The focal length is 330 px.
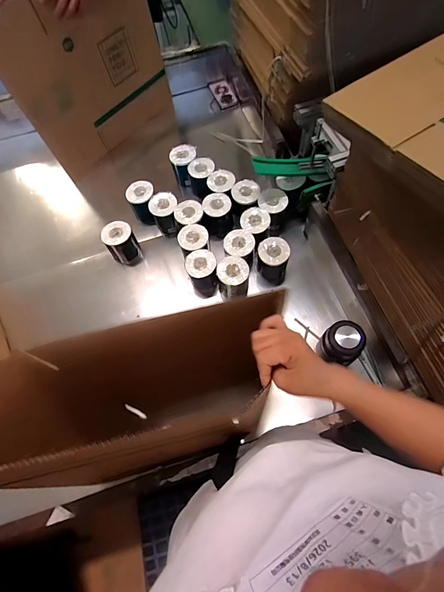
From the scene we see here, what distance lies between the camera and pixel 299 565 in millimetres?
236

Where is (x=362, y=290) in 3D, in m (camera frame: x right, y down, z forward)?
(0.365, -0.013, 0.846)

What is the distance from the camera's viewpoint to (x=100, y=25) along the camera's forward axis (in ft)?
3.260

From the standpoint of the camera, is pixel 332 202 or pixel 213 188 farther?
pixel 213 188

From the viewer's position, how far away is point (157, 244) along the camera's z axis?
1.145m

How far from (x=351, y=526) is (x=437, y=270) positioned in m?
0.567

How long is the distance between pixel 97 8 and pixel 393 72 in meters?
0.870

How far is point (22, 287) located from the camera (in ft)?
3.494

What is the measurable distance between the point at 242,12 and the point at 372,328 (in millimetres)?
1009

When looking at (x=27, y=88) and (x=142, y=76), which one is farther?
(x=142, y=76)

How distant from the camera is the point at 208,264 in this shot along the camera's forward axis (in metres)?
0.957

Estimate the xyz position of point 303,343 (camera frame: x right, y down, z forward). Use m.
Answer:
(0.099, 0.058, 0.396)

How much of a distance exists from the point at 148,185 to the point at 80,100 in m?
0.390

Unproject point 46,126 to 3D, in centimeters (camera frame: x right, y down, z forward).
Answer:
(-58.5, -56.4, 108.3)

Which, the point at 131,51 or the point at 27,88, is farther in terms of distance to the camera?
the point at 131,51

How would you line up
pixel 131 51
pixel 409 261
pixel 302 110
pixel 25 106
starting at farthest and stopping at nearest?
1. pixel 131 51
2. pixel 25 106
3. pixel 302 110
4. pixel 409 261

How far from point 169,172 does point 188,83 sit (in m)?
0.514

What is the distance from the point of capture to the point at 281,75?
913 mm

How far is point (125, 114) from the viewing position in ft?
4.115

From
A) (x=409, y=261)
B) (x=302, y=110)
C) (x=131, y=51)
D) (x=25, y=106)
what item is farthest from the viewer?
(x=131, y=51)

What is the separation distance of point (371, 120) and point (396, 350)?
71.6cm

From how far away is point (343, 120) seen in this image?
64.8cm

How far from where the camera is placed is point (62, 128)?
1121mm
